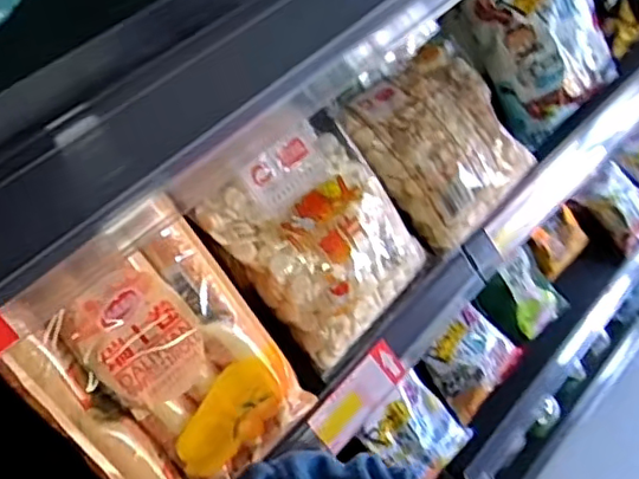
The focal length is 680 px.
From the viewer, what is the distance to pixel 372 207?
1.807 feet

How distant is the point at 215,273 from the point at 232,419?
3.93 inches

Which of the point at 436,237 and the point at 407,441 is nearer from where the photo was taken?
the point at 436,237

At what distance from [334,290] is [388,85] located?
7.92 inches

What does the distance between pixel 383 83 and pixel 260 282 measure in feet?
0.703

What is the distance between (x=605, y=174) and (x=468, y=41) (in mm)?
674

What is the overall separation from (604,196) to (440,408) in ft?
1.724

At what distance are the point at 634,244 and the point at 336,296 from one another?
97.4 centimetres

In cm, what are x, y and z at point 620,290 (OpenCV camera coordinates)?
(64.1, 10.8, 139.9)

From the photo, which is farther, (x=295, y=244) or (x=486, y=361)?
(x=486, y=361)

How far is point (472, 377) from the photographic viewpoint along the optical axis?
1085 millimetres

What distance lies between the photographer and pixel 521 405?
4.201 feet

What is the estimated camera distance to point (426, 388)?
3.445ft

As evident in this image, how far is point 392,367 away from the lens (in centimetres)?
57.4

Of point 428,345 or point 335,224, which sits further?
point 428,345

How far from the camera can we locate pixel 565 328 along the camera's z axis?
138.7cm

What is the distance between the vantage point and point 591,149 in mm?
1210

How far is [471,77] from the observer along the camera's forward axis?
0.621 meters

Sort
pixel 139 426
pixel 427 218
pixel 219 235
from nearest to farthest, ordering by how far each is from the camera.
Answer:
pixel 139 426 → pixel 219 235 → pixel 427 218

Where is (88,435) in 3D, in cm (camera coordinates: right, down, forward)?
(-14.1, 12.0, 43.1)

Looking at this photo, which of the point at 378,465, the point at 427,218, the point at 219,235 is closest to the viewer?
the point at 378,465

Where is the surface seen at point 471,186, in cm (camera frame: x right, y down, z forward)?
(13.7, -4.8, 59.7)

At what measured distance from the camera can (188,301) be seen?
0.457 m
